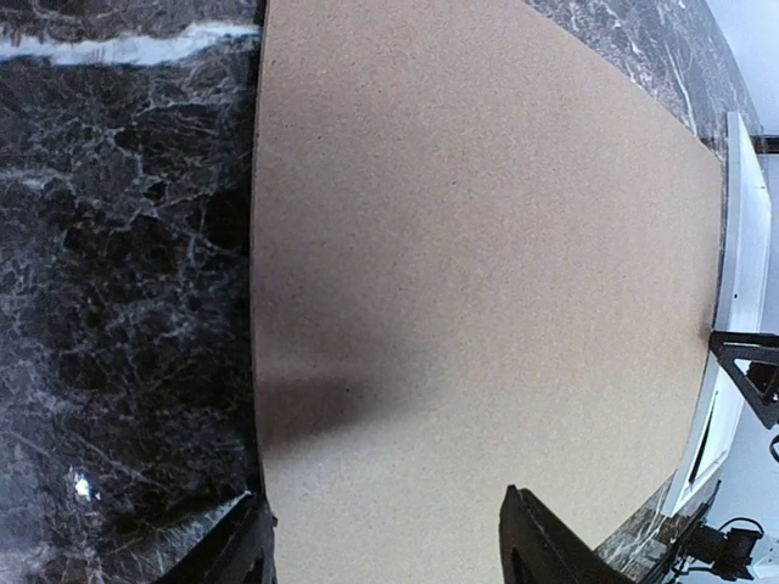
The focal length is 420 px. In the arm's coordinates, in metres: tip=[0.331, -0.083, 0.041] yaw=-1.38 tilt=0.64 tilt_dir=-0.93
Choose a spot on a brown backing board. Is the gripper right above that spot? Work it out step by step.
Brown backing board: pixel (485, 248)
Spot straight below the gripper: (341, 472)
Gap right in the picture: about 0.053 m
Gap up in the picture: about 0.061 m
Picture right, in the arm's axes = (cos(yaw), sin(yaw)) = (cos(-1.38), sin(-1.38)) = (0.190, -0.982)
Picture up, in the arm's axes = (-sin(yaw), cos(yaw)) = (0.982, 0.190)
Move = gap right * picture right + gap up * picture up = 0.053 * (0.190, -0.982) + 0.061 * (0.982, 0.190) = (0.070, -0.040) m
Target = tip + move = (0.331, -0.083) + (0.070, -0.040) = (0.401, -0.123) m
Distance to move = sqrt(0.070^2 + (-0.040)^2) = 0.081 m
Lined up (within 0.02 m)? 0.081 >= 0.02, so no
